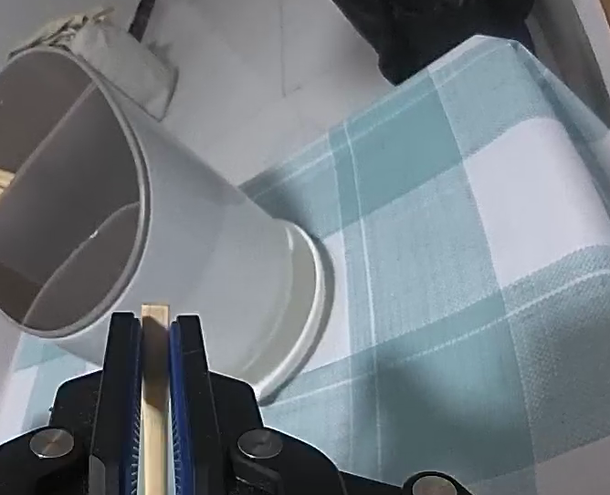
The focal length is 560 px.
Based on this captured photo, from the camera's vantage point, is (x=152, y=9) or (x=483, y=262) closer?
(x=483, y=262)

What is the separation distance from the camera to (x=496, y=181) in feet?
0.797

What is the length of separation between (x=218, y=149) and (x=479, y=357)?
1.144 metres

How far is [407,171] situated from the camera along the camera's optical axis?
284mm

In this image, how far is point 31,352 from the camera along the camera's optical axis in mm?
437

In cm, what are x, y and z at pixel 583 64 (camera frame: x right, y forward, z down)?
(18.7, 32.1, -10.8)

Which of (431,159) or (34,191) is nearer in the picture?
(34,191)

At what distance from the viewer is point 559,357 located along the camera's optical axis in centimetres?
18.5

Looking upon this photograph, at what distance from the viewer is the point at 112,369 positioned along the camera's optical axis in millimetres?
95

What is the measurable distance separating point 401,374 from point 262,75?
48.07 inches

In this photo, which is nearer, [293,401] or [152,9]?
[293,401]

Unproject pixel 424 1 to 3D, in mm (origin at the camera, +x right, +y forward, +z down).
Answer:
(92, 369, -169)

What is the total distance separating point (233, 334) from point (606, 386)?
15.1 centimetres

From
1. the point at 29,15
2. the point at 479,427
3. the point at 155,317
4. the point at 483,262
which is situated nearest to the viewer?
the point at 155,317

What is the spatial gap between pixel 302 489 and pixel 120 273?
0.154 meters

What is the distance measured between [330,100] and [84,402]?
1.072 m

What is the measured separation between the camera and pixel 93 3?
199.8 centimetres

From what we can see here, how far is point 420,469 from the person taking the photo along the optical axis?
0.647 ft

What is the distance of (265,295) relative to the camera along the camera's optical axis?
9.58 inches

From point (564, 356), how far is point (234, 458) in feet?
0.479

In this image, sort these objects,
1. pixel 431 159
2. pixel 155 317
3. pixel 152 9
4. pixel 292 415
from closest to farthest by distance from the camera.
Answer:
pixel 155 317, pixel 292 415, pixel 431 159, pixel 152 9

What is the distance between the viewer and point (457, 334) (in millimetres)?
219

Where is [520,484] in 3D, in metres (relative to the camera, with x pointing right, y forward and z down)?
(0.077, 0.170, 0.080)
